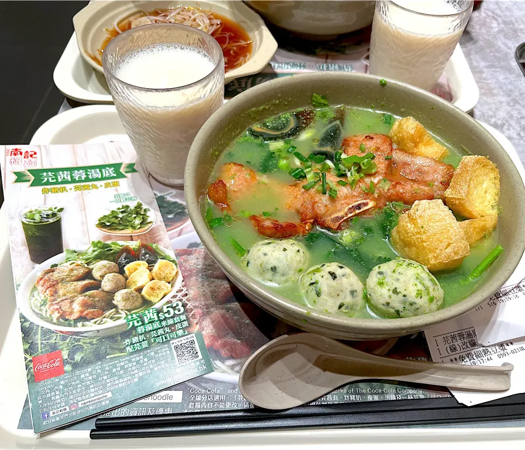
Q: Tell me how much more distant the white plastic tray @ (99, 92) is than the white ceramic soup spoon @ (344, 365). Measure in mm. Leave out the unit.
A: 156
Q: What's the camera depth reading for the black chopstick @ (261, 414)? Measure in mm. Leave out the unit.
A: 328
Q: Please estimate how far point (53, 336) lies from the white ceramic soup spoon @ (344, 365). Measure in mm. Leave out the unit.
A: 169
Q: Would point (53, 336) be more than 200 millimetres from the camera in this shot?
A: Yes
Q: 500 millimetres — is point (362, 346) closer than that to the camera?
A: Yes
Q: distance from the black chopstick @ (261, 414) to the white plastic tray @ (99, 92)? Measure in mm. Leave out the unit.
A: 302
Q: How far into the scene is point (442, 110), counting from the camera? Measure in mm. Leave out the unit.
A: 389
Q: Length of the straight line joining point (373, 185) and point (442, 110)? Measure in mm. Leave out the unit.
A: 72
